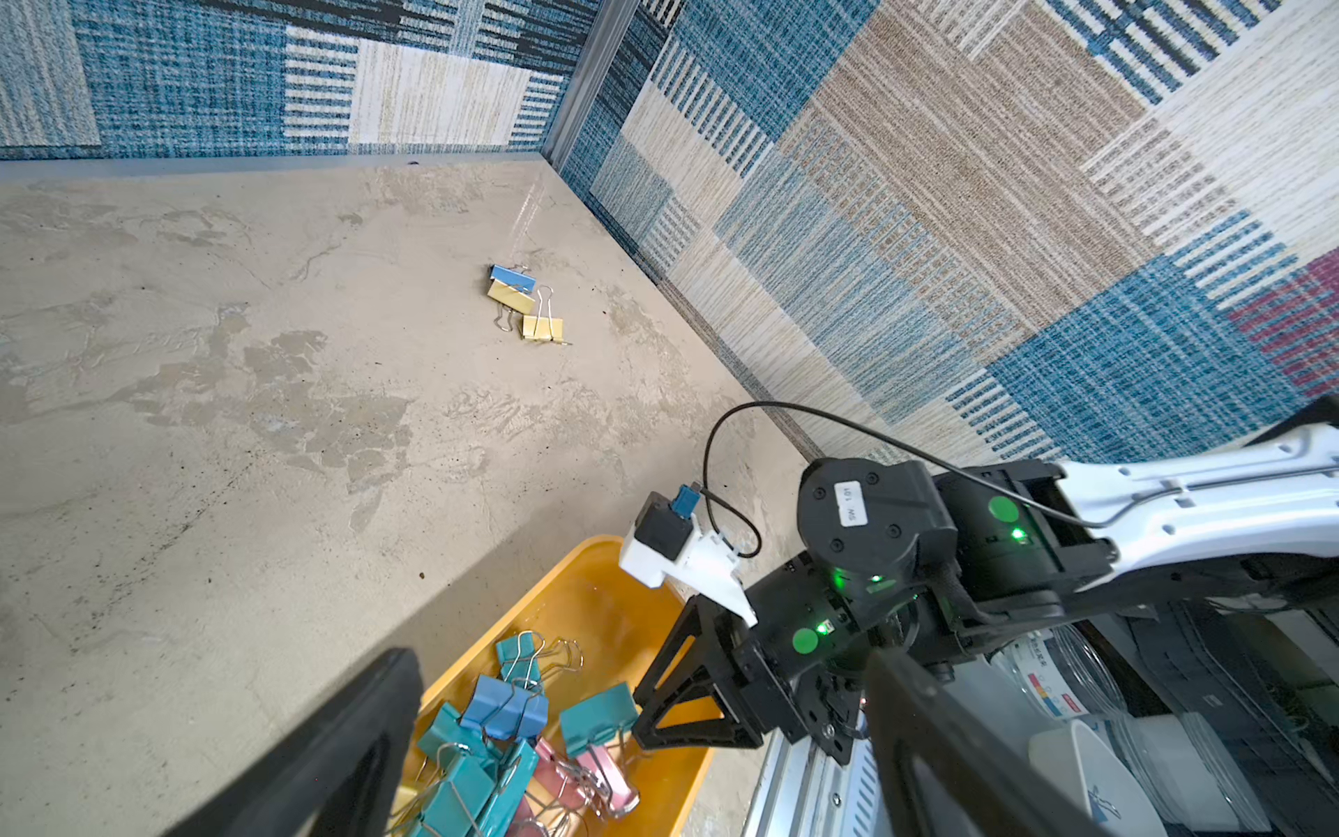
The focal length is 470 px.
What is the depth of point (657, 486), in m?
0.521
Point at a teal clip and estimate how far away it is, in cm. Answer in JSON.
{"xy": [602, 716], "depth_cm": 31.4}
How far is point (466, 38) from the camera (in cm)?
55.4
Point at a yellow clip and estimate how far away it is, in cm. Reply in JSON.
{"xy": [523, 303], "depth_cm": 53.3}
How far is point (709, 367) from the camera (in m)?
0.709
